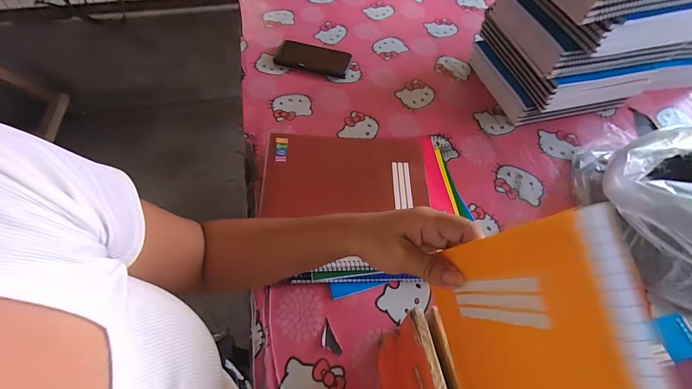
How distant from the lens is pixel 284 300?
46.7 centimetres

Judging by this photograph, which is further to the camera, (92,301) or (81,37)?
(81,37)

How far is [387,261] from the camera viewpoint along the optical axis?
10.93 inches

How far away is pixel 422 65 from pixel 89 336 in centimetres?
76.0

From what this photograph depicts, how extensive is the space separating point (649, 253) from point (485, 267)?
0.407 m

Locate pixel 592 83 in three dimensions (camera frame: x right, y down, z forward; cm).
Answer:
(42.7, -19.3, 58.7)

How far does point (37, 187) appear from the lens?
0.176 m

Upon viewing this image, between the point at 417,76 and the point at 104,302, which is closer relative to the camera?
the point at 104,302

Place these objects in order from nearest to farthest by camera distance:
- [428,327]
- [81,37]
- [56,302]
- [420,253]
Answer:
[56,302], [420,253], [428,327], [81,37]

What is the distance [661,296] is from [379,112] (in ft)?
1.714

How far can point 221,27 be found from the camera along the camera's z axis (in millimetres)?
1537

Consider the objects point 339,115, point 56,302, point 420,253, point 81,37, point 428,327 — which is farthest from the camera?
point 81,37

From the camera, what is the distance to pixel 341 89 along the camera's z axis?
72.3 centimetres

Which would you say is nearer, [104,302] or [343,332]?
[104,302]

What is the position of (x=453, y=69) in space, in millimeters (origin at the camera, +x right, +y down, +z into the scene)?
(246, -285, 773)

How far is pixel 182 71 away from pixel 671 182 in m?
1.852

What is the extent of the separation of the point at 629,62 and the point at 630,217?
284 millimetres

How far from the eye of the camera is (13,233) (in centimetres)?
16.0

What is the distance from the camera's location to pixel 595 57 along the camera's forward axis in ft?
1.724

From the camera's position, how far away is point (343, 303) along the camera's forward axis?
0.468 m

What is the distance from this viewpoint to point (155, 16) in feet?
5.007

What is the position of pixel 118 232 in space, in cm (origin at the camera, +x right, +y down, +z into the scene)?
(-15.0, 2.5, 22.4)

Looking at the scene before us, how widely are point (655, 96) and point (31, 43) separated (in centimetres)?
229.7
